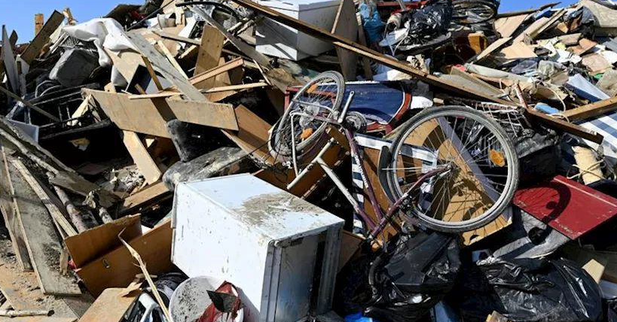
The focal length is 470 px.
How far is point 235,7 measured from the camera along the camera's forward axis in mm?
5877

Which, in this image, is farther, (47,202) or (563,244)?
(47,202)

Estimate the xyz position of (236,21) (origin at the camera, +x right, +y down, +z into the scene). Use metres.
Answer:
(-0.91, -1.78, 6.02)

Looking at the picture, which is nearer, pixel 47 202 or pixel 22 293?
pixel 22 293

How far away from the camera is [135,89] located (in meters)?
5.77

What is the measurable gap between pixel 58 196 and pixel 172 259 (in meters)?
1.58

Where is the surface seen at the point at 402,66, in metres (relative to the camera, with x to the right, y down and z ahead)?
(0.83, -0.83, 4.13)

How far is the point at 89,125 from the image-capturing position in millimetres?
5684

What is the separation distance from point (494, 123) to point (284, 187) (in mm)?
1721

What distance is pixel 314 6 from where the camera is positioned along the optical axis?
5406 millimetres

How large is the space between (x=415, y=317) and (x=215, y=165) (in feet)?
7.31

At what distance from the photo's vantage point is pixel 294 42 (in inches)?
212

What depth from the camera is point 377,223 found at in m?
3.51

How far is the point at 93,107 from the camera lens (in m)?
5.78

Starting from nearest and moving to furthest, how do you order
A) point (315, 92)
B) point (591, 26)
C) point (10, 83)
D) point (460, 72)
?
1. point (315, 92)
2. point (460, 72)
3. point (10, 83)
4. point (591, 26)

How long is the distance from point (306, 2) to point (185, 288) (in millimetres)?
3707

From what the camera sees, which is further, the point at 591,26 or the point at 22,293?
the point at 591,26

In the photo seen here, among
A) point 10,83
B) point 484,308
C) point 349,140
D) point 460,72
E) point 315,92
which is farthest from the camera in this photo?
point 10,83

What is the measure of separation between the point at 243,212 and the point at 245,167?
1403 millimetres

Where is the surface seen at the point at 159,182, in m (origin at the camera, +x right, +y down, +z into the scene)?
(-1.39, 0.20, 4.44)

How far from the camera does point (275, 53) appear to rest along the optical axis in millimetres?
5574

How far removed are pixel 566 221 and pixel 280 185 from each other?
2.17 metres

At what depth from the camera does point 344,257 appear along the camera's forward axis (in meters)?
3.30
